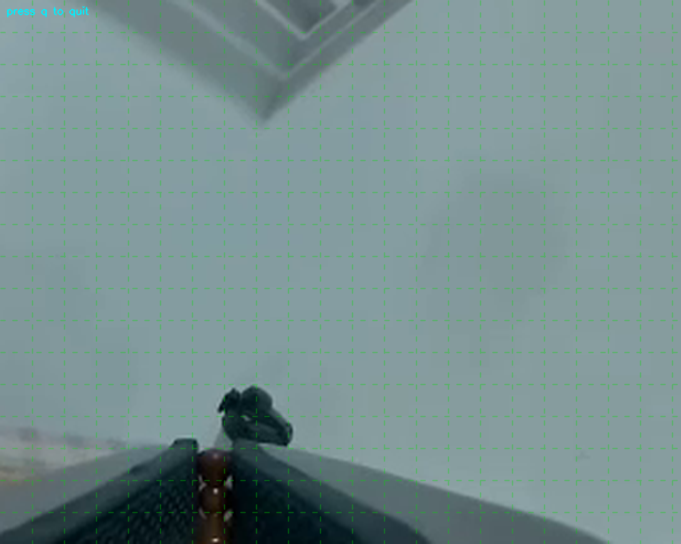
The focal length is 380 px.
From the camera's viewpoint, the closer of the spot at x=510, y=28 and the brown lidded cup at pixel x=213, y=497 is the brown lidded cup at pixel x=213, y=497.
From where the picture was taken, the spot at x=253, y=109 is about 110.9cm away.
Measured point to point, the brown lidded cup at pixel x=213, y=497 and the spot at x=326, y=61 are 115.9cm apart.
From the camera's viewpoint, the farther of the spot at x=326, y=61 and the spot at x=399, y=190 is the spot at x=326, y=61.
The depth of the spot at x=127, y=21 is 76.9cm.
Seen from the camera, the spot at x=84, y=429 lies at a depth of 90.9cm.
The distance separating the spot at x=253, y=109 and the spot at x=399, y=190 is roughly 63.4cm.
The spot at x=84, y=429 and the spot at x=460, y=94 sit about 128.2cm from each other.
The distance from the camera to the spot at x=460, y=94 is 71.7cm.
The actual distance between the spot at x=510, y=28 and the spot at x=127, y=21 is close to 90.3cm.
